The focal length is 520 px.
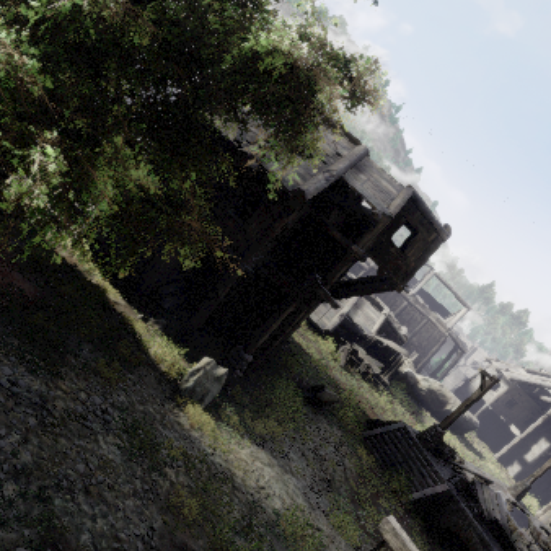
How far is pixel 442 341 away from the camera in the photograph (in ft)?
164

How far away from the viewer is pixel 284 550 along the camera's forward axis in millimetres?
12775

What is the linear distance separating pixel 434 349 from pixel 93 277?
39.4 metres

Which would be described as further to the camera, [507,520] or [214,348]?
[507,520]

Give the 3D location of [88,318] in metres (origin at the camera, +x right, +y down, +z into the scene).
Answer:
(-5.35, 1.23, 14.66)

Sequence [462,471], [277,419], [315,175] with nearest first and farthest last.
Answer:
[315,175], [277,419], [462,471]

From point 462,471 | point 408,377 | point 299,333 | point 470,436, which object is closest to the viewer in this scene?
point 462,471

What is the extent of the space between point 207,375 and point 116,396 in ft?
11.8

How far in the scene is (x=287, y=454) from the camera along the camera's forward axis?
59.0 feet

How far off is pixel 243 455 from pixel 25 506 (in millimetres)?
7934

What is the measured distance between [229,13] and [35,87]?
319cm

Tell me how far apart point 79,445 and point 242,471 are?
17.8ft

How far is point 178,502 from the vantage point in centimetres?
1117

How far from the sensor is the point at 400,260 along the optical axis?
2144cm

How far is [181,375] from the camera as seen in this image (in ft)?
53.6

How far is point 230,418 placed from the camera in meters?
16.2

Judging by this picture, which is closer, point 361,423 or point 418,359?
point 361,423

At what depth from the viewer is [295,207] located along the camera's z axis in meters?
17.3

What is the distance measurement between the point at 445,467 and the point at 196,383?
1624 cm

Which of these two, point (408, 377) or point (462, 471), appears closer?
point (462, 471)

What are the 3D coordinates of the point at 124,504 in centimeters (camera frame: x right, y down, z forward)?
(-289, 435, 986)

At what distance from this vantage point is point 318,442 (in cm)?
2103

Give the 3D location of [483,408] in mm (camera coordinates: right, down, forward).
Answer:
(18294, 11742, 47504)
